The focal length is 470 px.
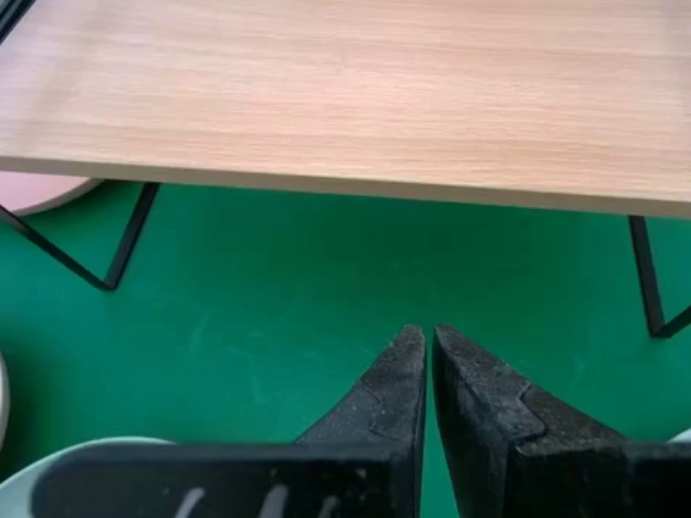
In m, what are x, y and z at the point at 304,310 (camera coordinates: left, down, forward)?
(0.029, 0.037, 0.338)

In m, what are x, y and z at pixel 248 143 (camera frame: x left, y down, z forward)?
(0.044, -0.053, 0.217)

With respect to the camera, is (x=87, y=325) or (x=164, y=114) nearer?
(x=164, y=114)

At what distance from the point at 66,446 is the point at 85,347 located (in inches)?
2.61

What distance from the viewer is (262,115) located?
225 mm

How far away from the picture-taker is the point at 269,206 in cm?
38.6

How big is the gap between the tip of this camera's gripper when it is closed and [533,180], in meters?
0.12

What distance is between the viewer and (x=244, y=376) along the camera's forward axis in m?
0.32

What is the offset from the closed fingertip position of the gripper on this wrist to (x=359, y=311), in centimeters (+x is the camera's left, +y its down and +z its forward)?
(1.0, 1.7, 22.4)

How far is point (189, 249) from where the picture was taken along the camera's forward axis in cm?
37.3

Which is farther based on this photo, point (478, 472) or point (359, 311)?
point (359, 311)

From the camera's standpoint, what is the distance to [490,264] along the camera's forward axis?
0.34 m

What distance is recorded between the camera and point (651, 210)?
187mm

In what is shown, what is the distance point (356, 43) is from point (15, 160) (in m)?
0.17

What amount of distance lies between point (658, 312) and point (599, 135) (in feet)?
0.56

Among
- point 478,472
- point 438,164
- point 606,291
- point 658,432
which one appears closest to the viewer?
point 478,472

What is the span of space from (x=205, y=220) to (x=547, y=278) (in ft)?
0.88

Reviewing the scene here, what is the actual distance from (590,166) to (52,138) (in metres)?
0.24

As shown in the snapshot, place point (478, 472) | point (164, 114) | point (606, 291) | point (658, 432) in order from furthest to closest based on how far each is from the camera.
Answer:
point (606, 291), point (658, 432), point (164, 114), point (478, 472)

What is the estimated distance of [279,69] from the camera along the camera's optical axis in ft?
0.79

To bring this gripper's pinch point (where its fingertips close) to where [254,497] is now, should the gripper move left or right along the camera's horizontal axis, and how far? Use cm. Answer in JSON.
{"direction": "left", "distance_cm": 2.7}

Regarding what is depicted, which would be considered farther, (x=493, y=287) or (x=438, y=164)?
(x=493, y=287)

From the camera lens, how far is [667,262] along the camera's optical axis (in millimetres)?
323

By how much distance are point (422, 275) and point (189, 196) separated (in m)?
0.20

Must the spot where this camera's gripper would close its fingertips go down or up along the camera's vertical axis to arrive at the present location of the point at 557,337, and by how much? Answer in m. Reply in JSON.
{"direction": "down", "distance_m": 0.034}

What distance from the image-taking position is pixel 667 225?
0.34m

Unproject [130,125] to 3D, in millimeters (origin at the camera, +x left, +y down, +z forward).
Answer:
(100, -62, 228)
